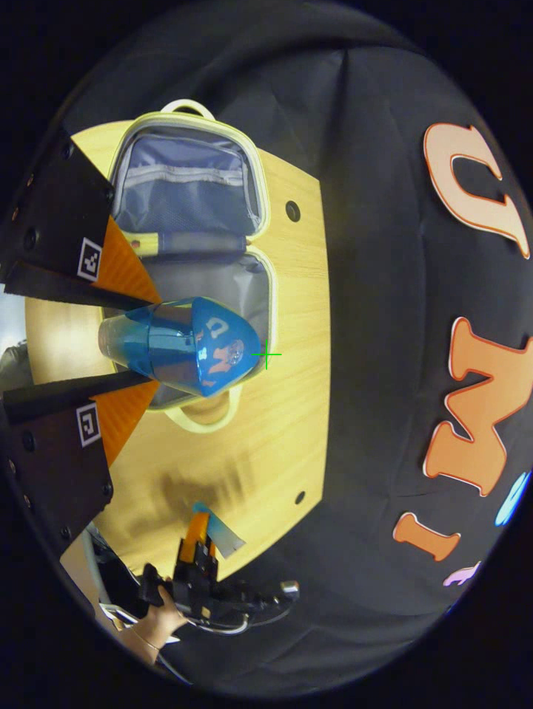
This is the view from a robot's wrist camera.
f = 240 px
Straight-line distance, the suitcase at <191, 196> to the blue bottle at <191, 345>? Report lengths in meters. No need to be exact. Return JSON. {"estimate_m": 0.33}
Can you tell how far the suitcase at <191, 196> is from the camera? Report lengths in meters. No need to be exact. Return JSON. {"estimate_m": 0.28}
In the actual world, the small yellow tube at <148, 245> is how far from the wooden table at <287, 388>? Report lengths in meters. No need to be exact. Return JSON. {"estimate_m": 0.45}
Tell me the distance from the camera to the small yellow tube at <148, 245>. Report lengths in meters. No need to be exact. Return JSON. {"estimate_m": 0.23}
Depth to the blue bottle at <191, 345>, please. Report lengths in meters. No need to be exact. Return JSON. {"estimate_m": 0.08}
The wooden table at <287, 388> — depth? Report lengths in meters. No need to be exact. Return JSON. {"estimate_m": 0.56}
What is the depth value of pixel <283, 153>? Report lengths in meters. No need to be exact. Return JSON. {"estimate_m": 0.54}
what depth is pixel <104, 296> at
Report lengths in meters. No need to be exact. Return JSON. {"estimate_m": 0.08}
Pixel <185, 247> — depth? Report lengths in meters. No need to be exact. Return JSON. {"estimate_m": 0.27}
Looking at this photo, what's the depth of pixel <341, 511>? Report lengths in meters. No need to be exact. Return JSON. {"estimate_m": 0.70}
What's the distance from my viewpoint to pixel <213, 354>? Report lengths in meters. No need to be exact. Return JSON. {"estimate_m": 0.08}
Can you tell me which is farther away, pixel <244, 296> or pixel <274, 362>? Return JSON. {"estimate": "pixel <274, 362>"}
